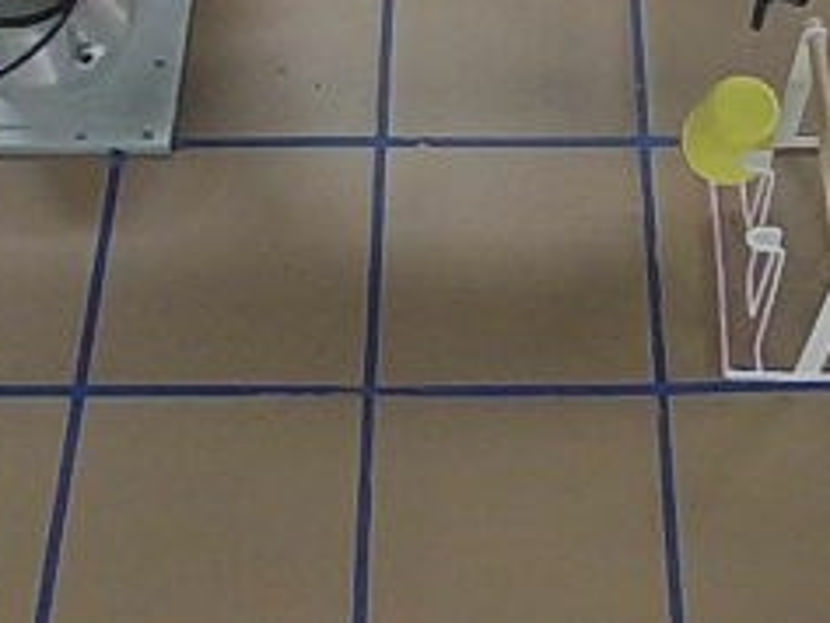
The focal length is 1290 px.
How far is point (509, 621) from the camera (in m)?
0.969
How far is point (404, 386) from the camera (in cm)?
106.5
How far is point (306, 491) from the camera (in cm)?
102.3
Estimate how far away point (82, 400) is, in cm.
105.9
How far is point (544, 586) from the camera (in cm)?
98.5
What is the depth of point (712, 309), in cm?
109.0
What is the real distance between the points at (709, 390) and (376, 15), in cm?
48.4
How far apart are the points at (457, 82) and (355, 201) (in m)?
0.157
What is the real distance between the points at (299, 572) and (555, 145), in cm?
43.6
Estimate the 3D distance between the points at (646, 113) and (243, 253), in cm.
38.5
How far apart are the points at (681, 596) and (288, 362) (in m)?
0.368
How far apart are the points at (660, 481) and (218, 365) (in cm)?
37.5
